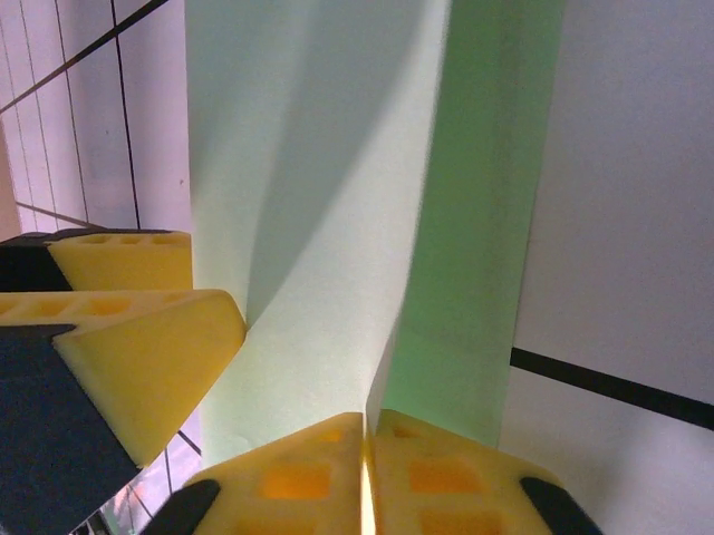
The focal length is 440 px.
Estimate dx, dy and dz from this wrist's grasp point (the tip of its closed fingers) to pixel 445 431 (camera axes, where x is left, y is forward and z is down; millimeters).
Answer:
(-14, -14, -6)

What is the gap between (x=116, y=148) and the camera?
0.756 ft

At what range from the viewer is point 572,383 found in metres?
0.08

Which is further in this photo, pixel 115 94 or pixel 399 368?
pixel 115 94

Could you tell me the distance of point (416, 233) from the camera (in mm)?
97

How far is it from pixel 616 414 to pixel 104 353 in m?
0.10

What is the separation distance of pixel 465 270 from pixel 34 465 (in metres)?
0.10

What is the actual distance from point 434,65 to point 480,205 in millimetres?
29

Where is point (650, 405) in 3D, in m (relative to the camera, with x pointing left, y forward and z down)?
(-0.047, 0.070, 0.021)

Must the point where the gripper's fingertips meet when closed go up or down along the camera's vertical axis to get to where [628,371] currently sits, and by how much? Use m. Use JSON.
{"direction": "up", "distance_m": 0.018}

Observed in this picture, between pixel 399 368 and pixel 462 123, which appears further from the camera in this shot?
pixel 399 368

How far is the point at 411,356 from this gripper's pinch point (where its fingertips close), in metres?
0.02

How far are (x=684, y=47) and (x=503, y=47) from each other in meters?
0.03

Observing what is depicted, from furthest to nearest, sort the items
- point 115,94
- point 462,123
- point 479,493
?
point 115,94, point 462,123, point 479,493

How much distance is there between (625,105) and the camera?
6.6cm

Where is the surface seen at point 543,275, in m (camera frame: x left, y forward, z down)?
(-0.034, 0.079, 0.001)

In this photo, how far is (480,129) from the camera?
0.08m

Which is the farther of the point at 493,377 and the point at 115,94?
the point at 115,94

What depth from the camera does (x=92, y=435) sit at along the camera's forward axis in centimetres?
8.9

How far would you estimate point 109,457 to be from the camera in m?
0.09

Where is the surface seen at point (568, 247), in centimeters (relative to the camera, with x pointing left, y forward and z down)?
(-3.6, 7.5, -0.4)

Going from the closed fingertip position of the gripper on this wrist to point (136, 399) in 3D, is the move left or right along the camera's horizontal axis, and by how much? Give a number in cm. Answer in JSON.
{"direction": "left", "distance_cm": 4.8}

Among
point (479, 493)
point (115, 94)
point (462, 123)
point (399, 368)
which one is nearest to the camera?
point (479, 493)

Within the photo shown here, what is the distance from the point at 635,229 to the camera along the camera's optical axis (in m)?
0.07

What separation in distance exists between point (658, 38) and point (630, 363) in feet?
0.16

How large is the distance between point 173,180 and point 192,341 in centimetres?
10.8

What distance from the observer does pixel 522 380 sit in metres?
0.09
